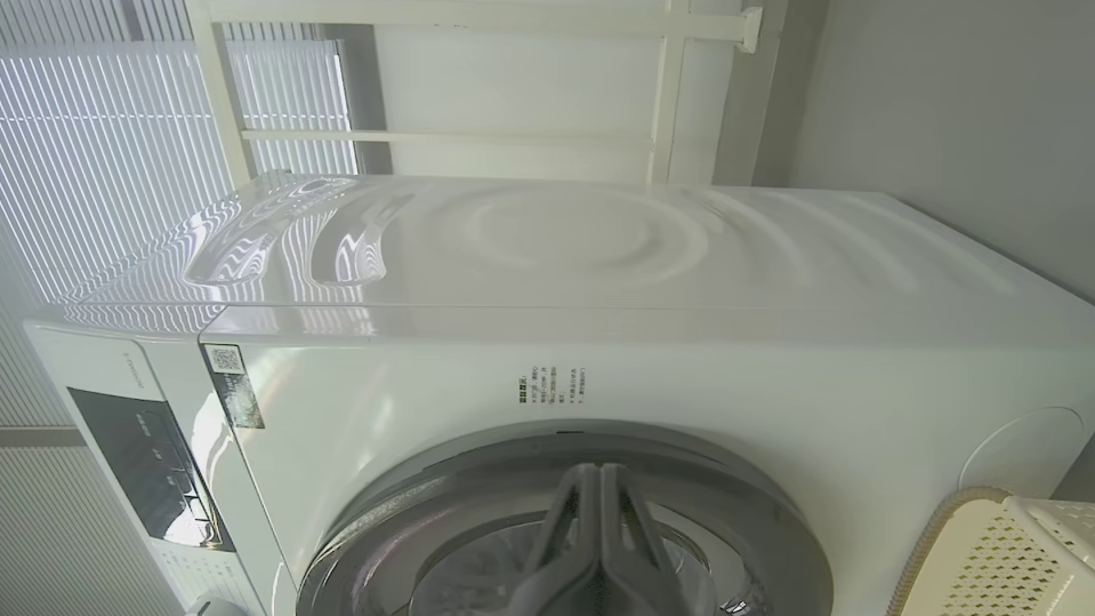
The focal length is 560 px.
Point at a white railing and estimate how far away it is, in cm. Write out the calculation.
Location: (510, 17)
Opposite edges: (204, 83), (679, 83)
Span in the image = 679 - 204 = 475 px
Real span ≈ 84.8 cm
Depth = focal length × real span / span in the image = 560 × 84.8 / 475 = 100.0 cm
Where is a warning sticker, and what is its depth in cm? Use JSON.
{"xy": [222, 354], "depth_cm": 35.3}
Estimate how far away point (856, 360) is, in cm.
37.9
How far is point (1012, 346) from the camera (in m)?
0.39
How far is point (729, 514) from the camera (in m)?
0.40
